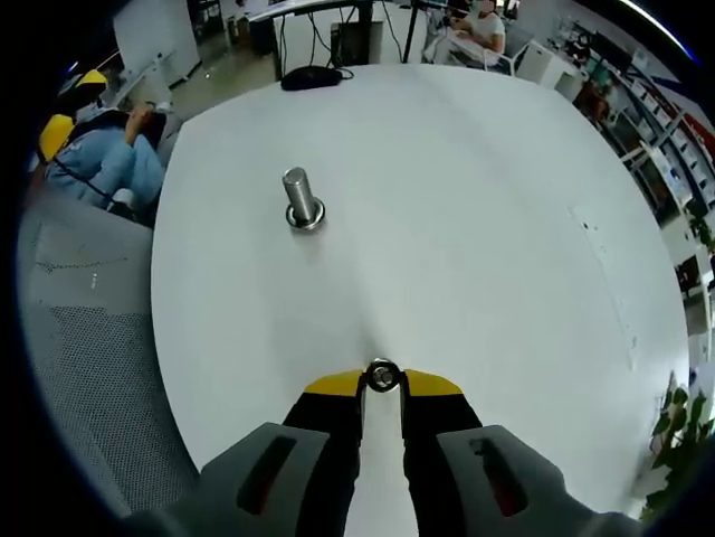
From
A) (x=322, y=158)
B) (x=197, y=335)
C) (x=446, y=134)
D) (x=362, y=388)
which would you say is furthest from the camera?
(x=446, y=134)

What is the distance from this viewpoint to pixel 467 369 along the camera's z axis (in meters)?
0.18

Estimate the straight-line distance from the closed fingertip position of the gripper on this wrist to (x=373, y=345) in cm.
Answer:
5.9

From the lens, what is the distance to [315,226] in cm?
20.6

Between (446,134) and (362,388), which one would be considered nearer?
(362,388)

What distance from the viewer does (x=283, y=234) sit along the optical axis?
0.21 metres

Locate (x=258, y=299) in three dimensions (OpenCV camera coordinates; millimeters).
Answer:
(-104, 29, 191)

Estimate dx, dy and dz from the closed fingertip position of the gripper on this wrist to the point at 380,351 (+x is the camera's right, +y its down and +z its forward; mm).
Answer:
(-7, 13, 55)

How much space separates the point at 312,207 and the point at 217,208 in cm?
13.3

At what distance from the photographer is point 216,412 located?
0.15 meters

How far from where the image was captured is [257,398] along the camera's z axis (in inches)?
6.30

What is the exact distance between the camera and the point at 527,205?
25.2 centimetres

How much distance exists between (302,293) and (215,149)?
0.27 metres

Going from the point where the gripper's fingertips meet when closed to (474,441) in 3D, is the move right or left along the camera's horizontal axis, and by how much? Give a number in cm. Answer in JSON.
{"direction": "right", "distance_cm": 1.6}

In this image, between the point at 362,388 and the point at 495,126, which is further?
the point at 495,126

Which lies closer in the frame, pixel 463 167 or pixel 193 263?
pixel 193 263

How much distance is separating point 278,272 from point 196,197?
0.562 ft

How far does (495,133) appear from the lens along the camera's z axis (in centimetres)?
30.3

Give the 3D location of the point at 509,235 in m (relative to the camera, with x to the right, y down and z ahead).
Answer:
(0.150, -0.035, 0.232)

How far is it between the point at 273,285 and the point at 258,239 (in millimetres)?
51

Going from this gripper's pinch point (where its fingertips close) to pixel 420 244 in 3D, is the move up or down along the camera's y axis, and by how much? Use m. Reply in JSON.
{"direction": "up", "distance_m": 0.077}

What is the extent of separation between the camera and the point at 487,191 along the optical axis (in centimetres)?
25.1

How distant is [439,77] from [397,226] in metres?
0.41

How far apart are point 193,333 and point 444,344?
236mm

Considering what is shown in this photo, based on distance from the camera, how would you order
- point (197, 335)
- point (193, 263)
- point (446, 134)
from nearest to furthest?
1. point (197, 335)
2. point (193, 263)
3. point (446, 134)

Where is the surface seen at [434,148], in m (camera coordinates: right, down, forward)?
(0.075, -0.153, 0.271)

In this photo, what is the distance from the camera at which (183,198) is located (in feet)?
0.74
